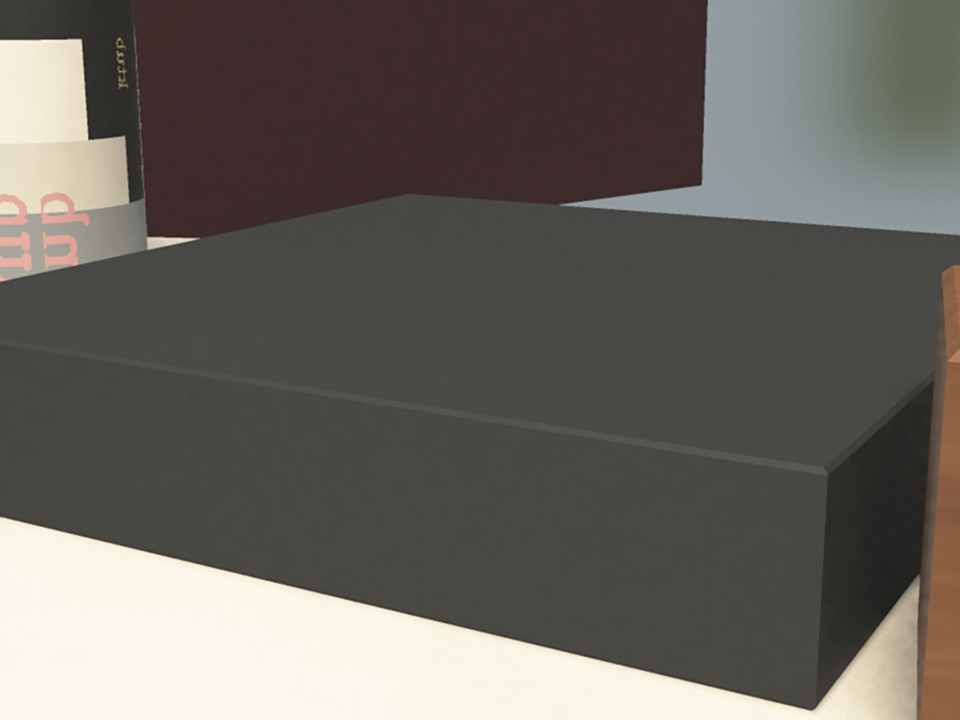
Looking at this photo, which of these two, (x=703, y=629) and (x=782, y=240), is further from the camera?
(x=782, y=240)

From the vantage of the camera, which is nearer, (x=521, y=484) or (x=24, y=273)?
(x=521, y=484)

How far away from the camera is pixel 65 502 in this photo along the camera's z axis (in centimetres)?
27.6

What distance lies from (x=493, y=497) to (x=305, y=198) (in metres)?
4.59

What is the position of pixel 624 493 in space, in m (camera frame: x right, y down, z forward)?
(0.021, 0.019, 0.215)

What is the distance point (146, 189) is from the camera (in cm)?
436.4

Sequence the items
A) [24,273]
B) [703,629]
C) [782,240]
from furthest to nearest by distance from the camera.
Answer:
[24,273] → [782,240] → [703,629]

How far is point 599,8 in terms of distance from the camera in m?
5.48

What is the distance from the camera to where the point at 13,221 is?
0.44m

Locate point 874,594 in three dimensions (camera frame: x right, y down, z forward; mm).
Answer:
(61, 36, 230)

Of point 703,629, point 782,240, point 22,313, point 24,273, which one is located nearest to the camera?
point 703,629

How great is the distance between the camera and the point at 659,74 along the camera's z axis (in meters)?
5.76

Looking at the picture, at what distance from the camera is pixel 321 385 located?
24.3 cm

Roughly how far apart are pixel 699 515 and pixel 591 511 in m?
0.02

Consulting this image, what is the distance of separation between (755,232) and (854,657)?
0.621ft

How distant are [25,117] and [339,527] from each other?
0.778 ft

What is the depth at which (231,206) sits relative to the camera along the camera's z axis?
457.0cm

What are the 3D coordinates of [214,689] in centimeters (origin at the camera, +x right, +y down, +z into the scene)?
(-3.9, 4.8, 21.6)

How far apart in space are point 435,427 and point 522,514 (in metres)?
0.02

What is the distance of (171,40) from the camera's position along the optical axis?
4333 mm

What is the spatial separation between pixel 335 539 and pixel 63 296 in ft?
0.34

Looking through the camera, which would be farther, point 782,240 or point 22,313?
point 782,240

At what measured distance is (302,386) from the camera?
0.24 m
